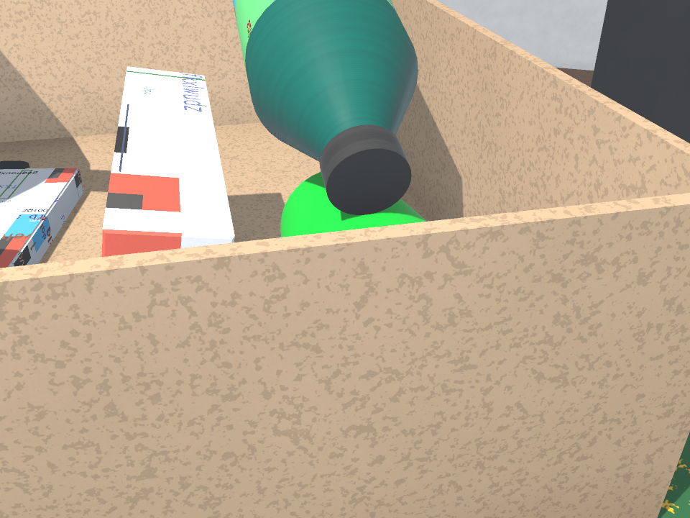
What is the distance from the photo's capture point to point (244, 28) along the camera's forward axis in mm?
279

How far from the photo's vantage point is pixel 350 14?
0.805 feet

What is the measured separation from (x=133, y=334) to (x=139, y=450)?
3.3 centimetres

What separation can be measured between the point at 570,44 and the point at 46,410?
3396 mm

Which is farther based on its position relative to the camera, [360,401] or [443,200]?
[443,200]

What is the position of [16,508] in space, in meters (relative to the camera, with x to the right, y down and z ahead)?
(-0.075, 0.057, 0.155)

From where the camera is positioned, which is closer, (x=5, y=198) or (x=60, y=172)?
(x=5, y=198)

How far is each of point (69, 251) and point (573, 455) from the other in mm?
279

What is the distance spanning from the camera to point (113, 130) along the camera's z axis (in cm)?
50.9

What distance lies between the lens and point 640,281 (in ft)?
0.535

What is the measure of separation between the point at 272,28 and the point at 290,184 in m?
0.188

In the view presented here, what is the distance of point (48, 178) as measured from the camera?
40.4 cm

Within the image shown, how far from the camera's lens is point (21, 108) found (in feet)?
1.594

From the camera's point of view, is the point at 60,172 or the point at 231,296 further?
the point at 60,172

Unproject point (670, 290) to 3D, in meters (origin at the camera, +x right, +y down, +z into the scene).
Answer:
(0.081, 0.008, 0.167)

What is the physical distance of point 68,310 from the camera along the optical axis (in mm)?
132

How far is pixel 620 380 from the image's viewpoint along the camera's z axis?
180mm
